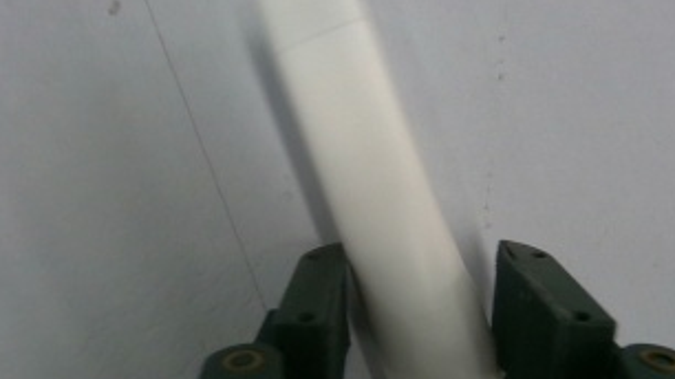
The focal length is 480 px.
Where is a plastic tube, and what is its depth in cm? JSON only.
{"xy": [413, 278], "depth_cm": 9.4}
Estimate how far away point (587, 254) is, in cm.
11.9
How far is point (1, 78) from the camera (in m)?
0.100
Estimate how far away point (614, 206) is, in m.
0.119
